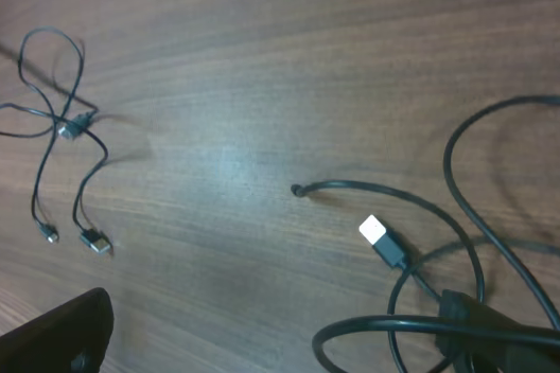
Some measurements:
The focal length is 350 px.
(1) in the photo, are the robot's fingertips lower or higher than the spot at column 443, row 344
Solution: Higher
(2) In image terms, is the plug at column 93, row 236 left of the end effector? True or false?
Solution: True
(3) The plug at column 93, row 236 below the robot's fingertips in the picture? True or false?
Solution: False
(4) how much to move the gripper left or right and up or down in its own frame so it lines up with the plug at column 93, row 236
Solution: 18.2 centimetres left, then 11.5 centimetres down
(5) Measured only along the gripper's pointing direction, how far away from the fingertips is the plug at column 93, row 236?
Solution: ~20.6 centimetres
